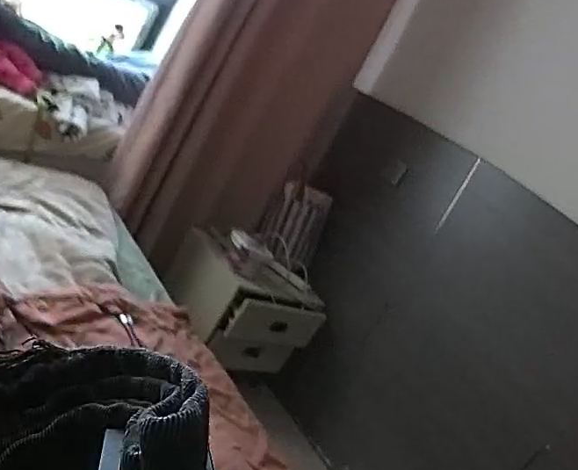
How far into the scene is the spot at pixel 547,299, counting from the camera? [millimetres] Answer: approximately 1407 mm
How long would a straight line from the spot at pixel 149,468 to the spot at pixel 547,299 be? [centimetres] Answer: approximately 153.2 cm
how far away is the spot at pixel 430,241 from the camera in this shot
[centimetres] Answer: approximately 168.1 cm
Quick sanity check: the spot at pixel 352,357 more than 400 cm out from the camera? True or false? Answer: false
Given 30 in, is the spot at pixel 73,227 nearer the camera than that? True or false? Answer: false
